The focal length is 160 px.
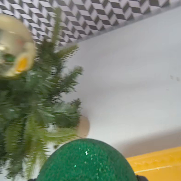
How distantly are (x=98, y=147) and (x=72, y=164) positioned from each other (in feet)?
0.048

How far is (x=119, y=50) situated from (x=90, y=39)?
4.92 inches

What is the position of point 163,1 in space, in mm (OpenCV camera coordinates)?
(192, -222, 450)

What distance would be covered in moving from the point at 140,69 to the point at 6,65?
0.341m

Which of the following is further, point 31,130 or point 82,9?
point 82,9

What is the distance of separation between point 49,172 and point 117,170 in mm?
31

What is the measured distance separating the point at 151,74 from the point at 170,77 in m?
0.039

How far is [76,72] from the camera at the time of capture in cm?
23.9

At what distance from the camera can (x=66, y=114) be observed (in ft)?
0.773

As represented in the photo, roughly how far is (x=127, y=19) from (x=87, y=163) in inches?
20.22

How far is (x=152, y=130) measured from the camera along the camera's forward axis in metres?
0.337

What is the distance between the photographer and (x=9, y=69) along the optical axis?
0.144 m

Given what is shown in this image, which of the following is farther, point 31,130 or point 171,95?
point 171,95

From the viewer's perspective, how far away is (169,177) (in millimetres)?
289

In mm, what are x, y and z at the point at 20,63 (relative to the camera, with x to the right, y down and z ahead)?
(-69, -25, 146)

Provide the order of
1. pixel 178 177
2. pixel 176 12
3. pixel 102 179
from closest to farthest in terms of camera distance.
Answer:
pixel 102 179 < pixel 178 177 < pixel 176 12

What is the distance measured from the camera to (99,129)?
1.281 feet

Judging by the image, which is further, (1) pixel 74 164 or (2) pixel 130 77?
(2) pixel 130 77

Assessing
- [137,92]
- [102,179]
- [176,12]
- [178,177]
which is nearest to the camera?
[102,179]

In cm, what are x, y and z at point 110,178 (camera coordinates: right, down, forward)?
(0.8, 3.6, 6.7)

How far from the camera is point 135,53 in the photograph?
43.7 cm

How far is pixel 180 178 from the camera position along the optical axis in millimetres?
282

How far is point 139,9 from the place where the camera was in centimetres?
48.0
